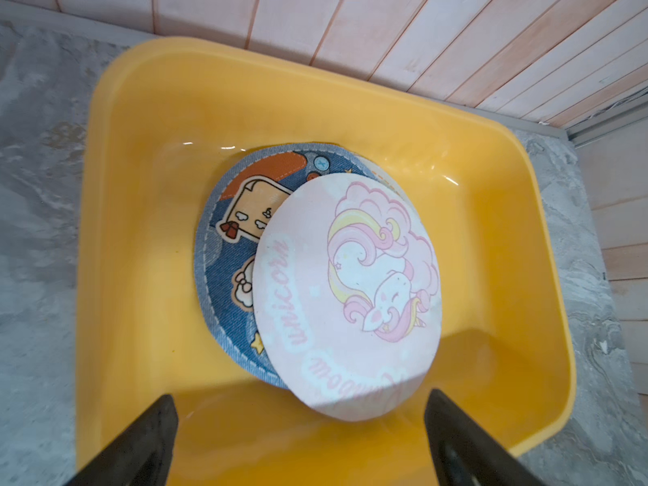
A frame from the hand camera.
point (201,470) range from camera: 15.4 cm
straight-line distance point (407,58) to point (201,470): 38.8 cm
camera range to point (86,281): 10.2 cm
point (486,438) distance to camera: 7.3 cm
